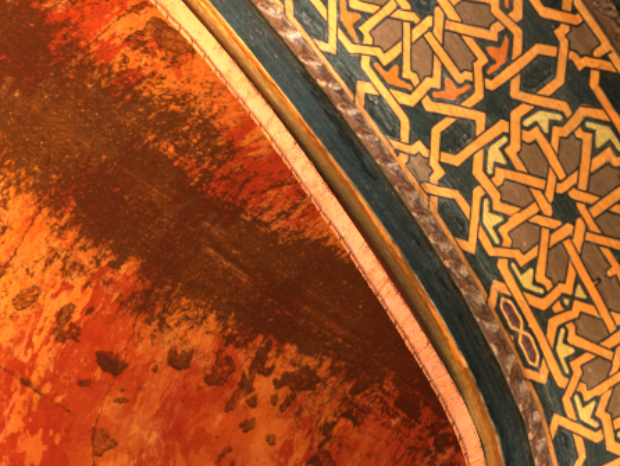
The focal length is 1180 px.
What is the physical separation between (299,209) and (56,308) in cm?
114

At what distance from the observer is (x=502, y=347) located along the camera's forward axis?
3.39m

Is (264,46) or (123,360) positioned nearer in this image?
(264,46)

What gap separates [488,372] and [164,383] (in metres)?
2.43

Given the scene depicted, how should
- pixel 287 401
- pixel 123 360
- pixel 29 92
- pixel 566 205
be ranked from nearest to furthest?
pixel 566 205
pixel 29 92
pixel 123 360
pixel 287 401

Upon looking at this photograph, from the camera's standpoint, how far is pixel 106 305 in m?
5.40

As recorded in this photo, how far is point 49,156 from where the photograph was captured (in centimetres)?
519

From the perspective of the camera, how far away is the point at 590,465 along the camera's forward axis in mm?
3052

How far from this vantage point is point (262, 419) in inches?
228

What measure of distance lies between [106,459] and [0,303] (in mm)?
792

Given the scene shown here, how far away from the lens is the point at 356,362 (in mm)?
5990

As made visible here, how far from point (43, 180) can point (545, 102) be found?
2627 millimetres

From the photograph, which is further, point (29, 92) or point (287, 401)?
point (287, 401)

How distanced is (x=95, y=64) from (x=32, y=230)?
751mm

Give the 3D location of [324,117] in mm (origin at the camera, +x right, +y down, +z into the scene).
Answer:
(42, -334, 3562)

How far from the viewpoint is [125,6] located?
15.7 feet

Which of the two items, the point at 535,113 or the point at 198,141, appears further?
the point at 198,141

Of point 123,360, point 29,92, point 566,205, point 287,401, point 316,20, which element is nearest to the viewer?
point 566,205

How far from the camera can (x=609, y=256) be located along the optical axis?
10.5ft

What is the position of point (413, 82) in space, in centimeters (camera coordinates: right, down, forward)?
(29, -42, 341)

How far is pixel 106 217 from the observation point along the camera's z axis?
17.6 ft

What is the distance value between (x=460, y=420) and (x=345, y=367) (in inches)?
99.9

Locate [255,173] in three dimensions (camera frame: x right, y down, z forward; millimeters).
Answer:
(-238, -257, 5395)
